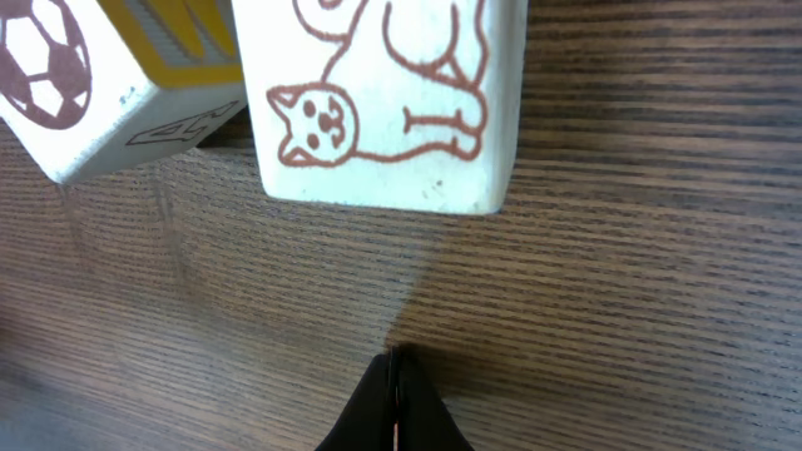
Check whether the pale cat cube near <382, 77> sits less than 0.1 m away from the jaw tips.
Yes
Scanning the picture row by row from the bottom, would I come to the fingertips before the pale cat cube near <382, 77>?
Yes
